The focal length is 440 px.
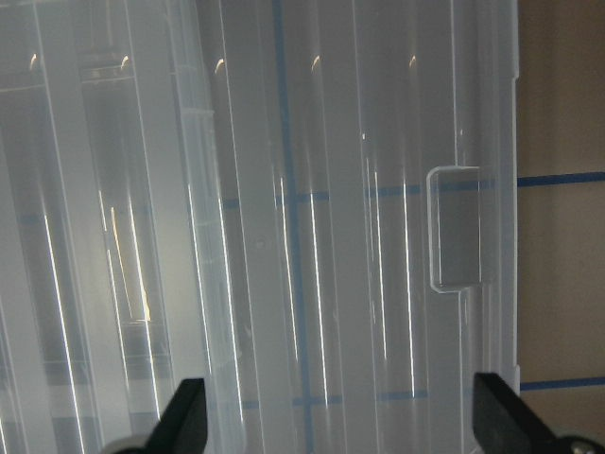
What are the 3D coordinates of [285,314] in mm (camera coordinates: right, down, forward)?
(-21, 99, 500)

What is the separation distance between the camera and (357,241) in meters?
0.487

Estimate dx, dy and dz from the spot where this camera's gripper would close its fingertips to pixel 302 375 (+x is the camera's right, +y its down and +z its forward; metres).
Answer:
(-0.015, 0.115, 0.351)

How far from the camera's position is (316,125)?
1.536ft

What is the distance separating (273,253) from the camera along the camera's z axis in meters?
0.489

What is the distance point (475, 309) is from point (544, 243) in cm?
10.4

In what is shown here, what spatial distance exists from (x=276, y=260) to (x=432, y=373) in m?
0.223

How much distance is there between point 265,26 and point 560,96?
316 mm

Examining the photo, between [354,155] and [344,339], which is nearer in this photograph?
[354,155]

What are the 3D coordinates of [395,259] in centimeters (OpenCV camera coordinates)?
(10.1, 3.6, 48.9)

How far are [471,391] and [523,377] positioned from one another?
2.41 inches

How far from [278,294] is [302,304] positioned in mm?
30

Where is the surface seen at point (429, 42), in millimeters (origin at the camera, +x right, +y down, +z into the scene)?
(129, -191, 454)

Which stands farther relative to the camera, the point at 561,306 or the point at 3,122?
the point at 561,306

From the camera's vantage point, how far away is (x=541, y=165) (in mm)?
470

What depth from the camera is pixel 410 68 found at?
0.458 meters

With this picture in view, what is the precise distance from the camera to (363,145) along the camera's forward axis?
471mm

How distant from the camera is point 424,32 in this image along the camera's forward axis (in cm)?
45.2

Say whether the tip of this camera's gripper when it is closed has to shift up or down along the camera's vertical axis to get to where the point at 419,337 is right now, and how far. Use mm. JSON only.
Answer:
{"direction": "down", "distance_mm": 68}

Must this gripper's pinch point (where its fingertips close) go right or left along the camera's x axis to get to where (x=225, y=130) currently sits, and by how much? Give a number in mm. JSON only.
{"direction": "left", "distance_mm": 96}

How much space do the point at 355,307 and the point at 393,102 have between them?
0.228 metres

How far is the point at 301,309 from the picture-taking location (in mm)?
499

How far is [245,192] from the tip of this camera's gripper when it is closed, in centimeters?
34.2

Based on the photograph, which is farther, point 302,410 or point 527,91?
point 302,410

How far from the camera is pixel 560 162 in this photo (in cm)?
47.0
